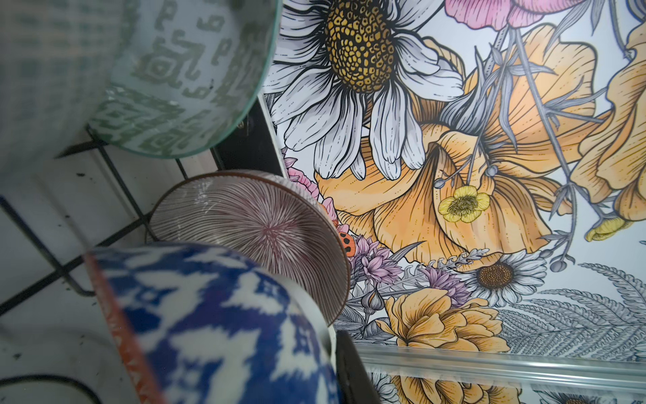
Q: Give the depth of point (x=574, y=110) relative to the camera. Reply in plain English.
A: Looks like 0.262 metres.
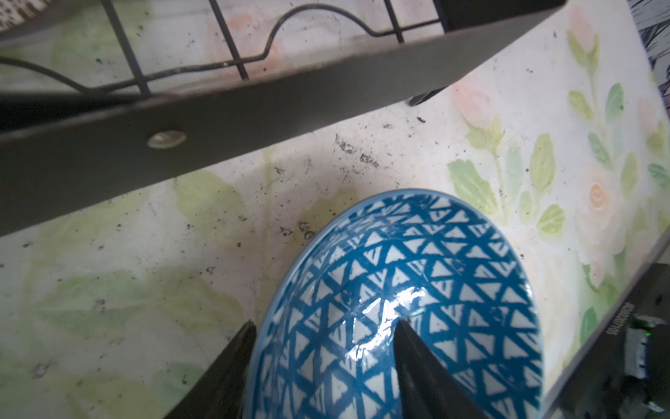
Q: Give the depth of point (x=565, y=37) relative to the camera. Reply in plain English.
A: Looks like 0.227 metres.
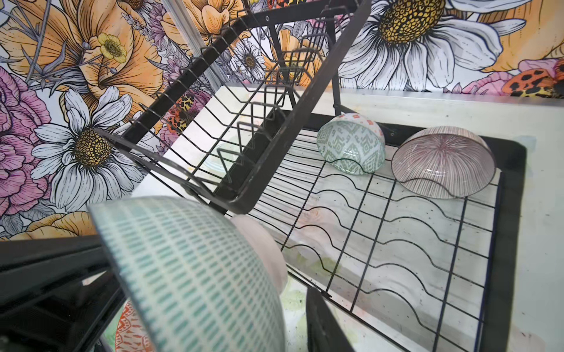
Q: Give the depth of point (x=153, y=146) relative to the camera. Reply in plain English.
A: Looks like 0.678 metres.
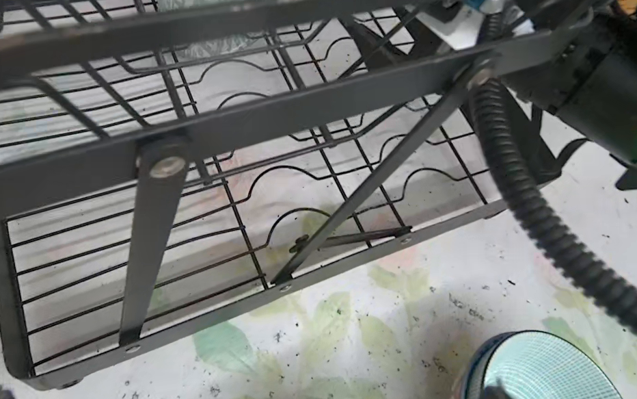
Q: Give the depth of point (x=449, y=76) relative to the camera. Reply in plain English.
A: Looks like 0.140 metres.
